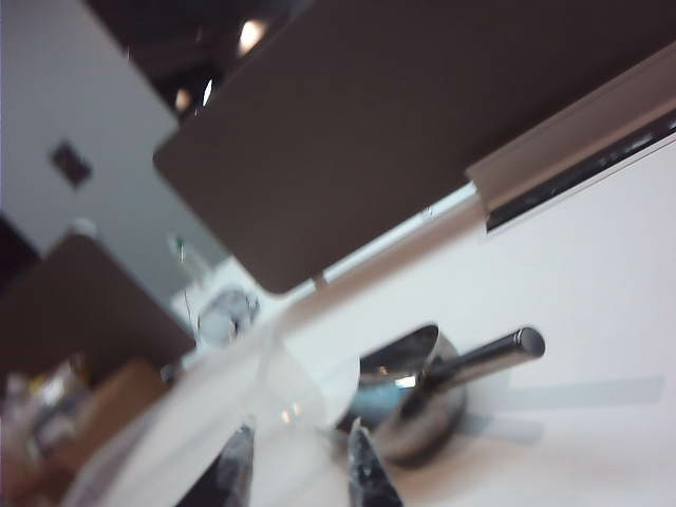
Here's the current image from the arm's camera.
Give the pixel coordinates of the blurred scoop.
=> (424, 406)
